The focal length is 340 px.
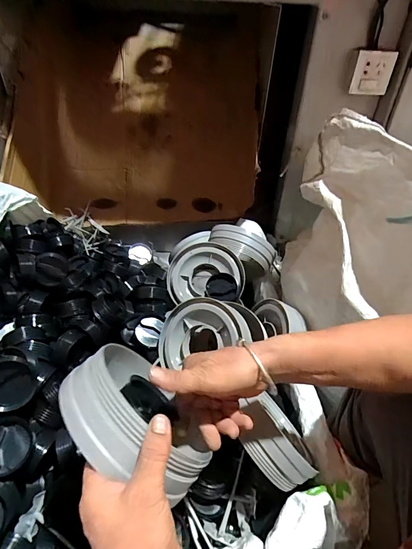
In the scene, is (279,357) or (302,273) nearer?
(279,357)

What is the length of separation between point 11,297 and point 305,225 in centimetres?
93.0

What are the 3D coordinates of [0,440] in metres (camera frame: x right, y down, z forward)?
(-0.281, 0.226, 0.460)

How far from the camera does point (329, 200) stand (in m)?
0.58

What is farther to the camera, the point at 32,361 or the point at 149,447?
the point at 32,361

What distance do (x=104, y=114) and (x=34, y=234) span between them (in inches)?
24.13

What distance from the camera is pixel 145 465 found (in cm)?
24.5

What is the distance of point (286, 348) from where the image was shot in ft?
1.08

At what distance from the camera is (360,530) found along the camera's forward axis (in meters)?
0.43

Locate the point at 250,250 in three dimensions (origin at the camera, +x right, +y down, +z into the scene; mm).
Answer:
(97, -51, 725)

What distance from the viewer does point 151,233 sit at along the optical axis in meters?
1.05

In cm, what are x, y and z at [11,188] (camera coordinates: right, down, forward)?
(-42.7, -18.9, 74.2)

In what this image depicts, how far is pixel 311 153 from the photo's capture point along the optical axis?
2.485 ft

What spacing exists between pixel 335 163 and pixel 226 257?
11.18 inches

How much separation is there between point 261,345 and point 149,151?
1038 millimetres

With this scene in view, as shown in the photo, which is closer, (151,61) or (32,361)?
(32,361)

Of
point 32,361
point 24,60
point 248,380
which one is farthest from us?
point 24,60

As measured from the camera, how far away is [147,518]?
0.22 meters

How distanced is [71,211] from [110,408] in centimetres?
83.6

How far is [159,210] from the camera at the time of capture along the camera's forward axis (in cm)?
106.6

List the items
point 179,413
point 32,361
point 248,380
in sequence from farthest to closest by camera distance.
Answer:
point 32,361, point 179,413, point 248,380

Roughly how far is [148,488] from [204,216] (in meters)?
0.88

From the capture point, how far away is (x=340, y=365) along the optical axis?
336 mm
